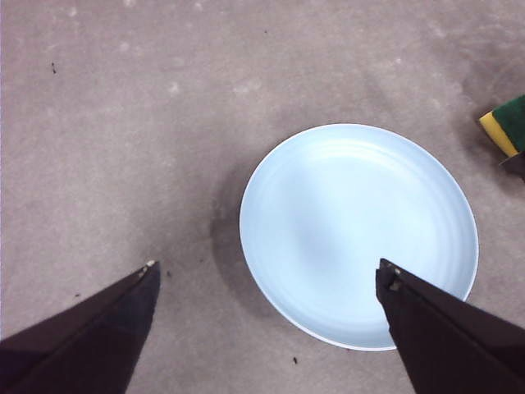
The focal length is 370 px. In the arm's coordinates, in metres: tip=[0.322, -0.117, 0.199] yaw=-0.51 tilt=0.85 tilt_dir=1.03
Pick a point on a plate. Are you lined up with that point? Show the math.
Plate: at (343, 197)
Spot straight below the gripper: (260, 343)
Gap right in the picture ≈ 0.078 m
Gap up in the picture ≈ 0.129 m
Picture right, in the arm's axes = (cos(yaw), sin(yaw)) = (cos(-0.51), sin(-0.51)) = (0.873, -0.488)
Picture up, in the arm's axes = (-sin(yaw), cos(yaw)) = (0.488, 0.873)
Move = gap right × picture right + gap up × picture up = 0.078 × (0.873, -0.488) + 0.129 × (0.488, 0.873) = (0.131, 0.075) m
Goal = tip + move = (0.322, -0.117) + (0.131, 0.075) = (0.453, -0.042) m
Distance to move = √(0.131² + 0.075²) = 0.151 m
Lined up (within 0.02 m)? 0.151 ≥ 0.02, so no
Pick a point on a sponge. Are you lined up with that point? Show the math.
Sponge: at (504, 123)
Spot straight below the gripper: (260, 343)
Gap right in the picture ≈ 0.243 m
Gap up in the picture ≈ 0.205 m
Picture right, in the arm's axes = (cos(yaw), sin(yaw)) = (cos(-0.51), sin(-0.51)) = (0.873, -0.488)
Picture up, in the arm's axes = (-sin(yaw), cos(yaw)) = (0.488, 0.873)
Move = gap right × picture right + gap up × picture up = 0.243 × (0.873, -0.488) + 0.205 × (0.488, 0.873) = (0.312, 0.060) m
Goal = tip + move = (0.322, -0.117) + (0.312, 0.060) = (0.634, -0.057) m
Distance to move = √(0.312² + 0.060²) = 0.318 m
Lined up (within 0.02 m)? 0.318 ≥ 0.02, so no
